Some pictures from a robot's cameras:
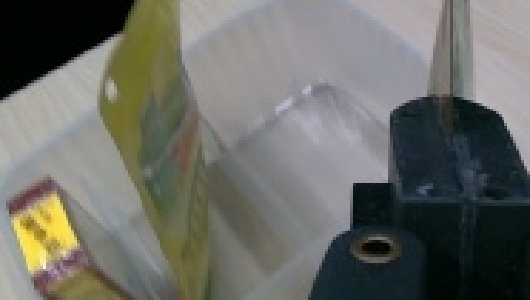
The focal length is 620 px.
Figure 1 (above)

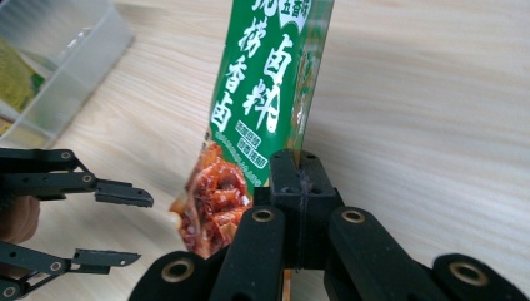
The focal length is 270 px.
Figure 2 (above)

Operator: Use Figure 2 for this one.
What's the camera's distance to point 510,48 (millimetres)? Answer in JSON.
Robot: {"answer_mm": 213}
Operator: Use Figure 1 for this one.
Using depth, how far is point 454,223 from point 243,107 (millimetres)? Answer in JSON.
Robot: {"answer_mm": 383}
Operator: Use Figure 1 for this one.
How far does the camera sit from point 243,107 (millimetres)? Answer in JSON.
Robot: {"answer_mm": 454}
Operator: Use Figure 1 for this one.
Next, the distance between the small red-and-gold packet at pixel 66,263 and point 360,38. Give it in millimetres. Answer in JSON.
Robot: {"answer_mm": 223}
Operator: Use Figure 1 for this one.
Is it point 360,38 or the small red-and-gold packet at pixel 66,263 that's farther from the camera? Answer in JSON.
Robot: {"answer": "point 360,38"}
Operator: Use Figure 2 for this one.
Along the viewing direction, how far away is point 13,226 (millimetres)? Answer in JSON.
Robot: {"answer_mm": 180}
